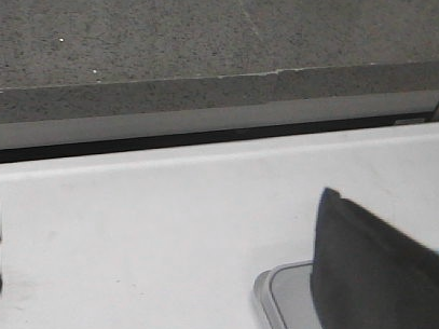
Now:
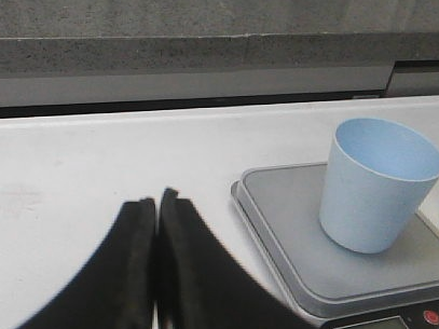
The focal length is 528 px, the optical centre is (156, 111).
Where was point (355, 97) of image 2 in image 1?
[397, 123]
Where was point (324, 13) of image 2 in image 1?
[370, 27]
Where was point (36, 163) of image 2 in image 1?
[26, 237]
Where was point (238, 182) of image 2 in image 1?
[264, 283]
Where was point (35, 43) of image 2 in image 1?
[20, 94]
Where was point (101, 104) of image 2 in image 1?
[103, 143]
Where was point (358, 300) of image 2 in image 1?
out of view
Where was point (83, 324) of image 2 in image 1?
on the gripper
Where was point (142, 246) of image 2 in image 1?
on the gripper
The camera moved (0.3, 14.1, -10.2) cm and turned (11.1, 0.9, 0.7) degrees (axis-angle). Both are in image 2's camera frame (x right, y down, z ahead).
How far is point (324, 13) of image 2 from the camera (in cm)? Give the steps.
Match in image 1: (370, 27)
Lens distortion: small
Without the rotation = (370, 27) rotated by (-11.1, -0.9, -0.7) degrees = (357, 128)
Parallax in y = 128 − 13 = 115 px
Pixels from centre = 128 − 111 = 17 px
Depth = (focal length × move down − pixels from centre × move ahead) / parallax = (528 × 14.1 − 17 × (-10.2)) / 115 = (7444.8 − (-173.4)) / 115 = 7618.2 / 115 = 66.2 cm
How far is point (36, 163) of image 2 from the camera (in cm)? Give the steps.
Match in image 1: (26, 237)
Lens distortion: small
Without the rotation = (26, 237) rotated by (-11.1, -0.9, -0.7) degrees = (10, 354)
Parallax in y = 354 − 163 = 191 px
Pixels from centre = 354 − 111 = 243 px
Depth = (focal length × move down − pixels from centre × move ahead) / parallax = (528 × 14.1 − 243 × (-10.2)) / 191 = (7444.8 − (-2478.6)) / 191 = 9923.4 / 191 = 52.0 cm
